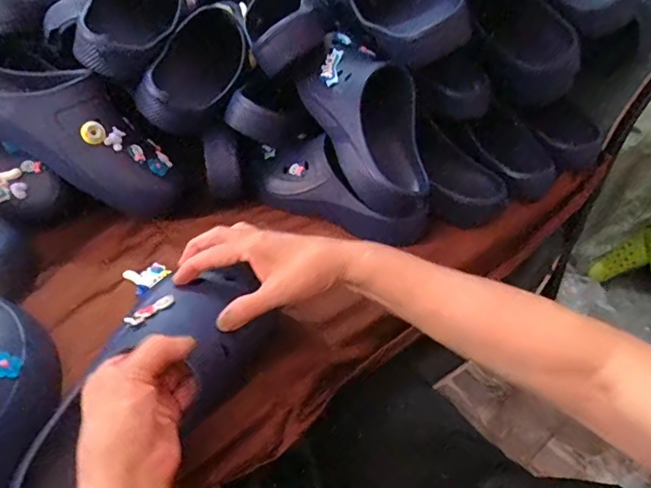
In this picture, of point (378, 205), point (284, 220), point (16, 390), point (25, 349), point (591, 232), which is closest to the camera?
point (16, 390)

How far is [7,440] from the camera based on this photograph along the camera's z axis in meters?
0.344

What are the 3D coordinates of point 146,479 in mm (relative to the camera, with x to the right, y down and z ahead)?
(-106, 140, 294)

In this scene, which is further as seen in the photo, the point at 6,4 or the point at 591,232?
the point at 591,232

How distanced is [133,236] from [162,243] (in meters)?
0.044

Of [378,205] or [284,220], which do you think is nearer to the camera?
[378,205]

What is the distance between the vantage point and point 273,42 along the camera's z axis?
578 mm

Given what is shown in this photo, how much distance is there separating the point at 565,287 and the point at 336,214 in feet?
3.382

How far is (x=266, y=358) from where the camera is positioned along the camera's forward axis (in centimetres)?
46.2

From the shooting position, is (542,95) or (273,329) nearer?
(273,329)

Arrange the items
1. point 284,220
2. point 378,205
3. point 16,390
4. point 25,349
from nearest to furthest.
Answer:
point 16,390 → point 25,349 → point 378,205 → point 284,220

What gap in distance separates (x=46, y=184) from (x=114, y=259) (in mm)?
135

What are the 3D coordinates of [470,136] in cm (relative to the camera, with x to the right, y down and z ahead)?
(19.1, -14.2, 65.2)

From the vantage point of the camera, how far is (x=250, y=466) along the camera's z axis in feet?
1.342

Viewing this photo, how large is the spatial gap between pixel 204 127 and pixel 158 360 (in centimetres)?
34.5

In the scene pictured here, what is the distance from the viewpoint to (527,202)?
2.182 ft

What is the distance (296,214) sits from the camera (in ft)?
2.044

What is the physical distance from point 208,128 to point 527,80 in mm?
412

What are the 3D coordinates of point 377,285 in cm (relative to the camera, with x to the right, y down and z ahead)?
(4.1, 3.3, 39.7)

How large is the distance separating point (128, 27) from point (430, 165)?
39.4 cm

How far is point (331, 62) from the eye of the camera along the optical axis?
0.599 metres

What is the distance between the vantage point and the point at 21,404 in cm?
37.7

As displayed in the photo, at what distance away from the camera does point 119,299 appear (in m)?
0.516
